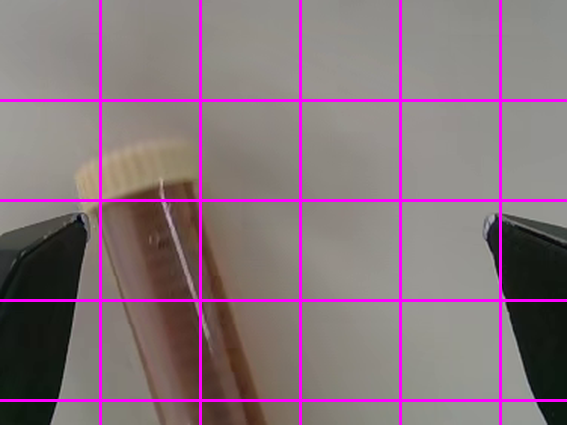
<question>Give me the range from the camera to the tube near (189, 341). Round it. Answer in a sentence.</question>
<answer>The camera is 17cm from the tube near (189, 341).</answer>
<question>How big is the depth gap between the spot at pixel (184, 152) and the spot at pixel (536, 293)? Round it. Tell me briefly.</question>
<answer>Looks like 8cm.</answer>
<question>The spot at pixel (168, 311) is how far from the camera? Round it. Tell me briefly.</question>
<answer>About 17cm.</answer>
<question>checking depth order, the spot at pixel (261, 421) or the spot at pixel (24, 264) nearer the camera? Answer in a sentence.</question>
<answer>That would be the spot at pixel (24, 264).</answer>
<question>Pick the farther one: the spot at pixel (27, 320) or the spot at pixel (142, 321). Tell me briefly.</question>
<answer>the spot at pixel (142, 321)</answer>
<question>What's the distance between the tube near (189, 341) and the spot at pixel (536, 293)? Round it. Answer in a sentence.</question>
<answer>It's about 10cm.</answer>
